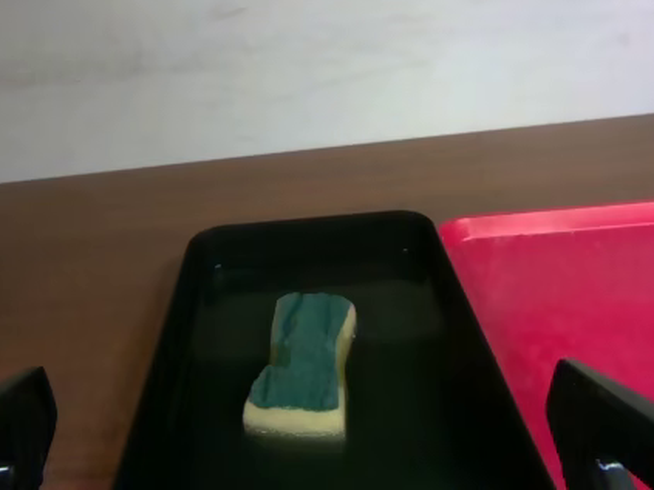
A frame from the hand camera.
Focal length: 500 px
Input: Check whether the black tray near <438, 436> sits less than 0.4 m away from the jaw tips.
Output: yes
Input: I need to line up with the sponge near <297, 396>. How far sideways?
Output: 0.003 m to the left
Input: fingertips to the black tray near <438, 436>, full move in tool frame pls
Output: 0.072 m to the right / 0.151 m down / 0.115 m forward
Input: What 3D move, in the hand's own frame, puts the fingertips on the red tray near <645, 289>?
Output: 0.241 m to the right / 0.131 m down / 0.222 m forward
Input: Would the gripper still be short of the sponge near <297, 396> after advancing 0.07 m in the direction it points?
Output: yes
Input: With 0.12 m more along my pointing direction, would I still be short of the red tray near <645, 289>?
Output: yes
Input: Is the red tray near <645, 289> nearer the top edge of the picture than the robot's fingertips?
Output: yes
